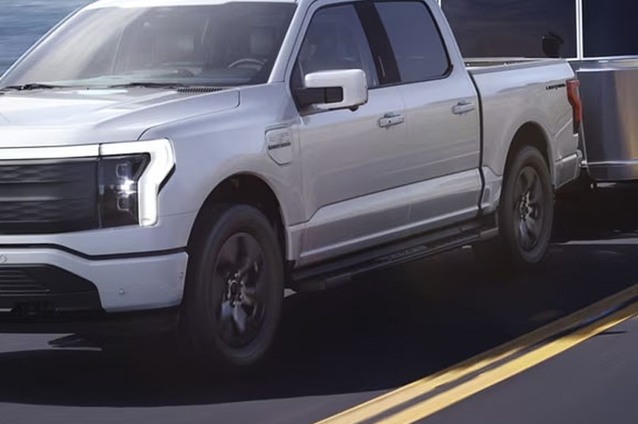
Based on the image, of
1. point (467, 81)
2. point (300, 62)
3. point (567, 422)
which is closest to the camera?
point (567, 422)

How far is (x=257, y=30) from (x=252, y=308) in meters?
1.67

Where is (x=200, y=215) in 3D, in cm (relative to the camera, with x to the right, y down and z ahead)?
(-56, 1, 720)

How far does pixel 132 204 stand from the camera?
692 cm

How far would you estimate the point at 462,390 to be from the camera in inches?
285

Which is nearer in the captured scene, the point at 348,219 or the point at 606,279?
the point at 348,219

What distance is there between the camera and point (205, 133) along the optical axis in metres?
7.22

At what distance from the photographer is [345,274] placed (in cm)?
834

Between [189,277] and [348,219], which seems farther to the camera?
[348,219]

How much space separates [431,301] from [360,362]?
1.90 metres

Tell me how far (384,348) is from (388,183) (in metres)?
1.08

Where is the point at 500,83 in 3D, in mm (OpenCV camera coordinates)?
(1238, -876, 10256)

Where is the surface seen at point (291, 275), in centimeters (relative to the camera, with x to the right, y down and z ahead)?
(-14, 33, 799)

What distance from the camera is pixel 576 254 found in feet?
38.3

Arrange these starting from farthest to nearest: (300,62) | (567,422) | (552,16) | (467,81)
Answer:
(552,16) > (467,81) > (300,62) > (567,422)

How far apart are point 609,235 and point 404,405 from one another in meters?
6.16

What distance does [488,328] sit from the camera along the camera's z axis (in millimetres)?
8777

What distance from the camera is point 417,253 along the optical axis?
915 cm

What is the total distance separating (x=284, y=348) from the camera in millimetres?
8239

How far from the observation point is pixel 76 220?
6.88 m

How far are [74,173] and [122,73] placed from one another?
1.60 m

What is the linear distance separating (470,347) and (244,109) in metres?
1.83

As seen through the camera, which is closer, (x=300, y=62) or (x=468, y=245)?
(x=300, y=62)
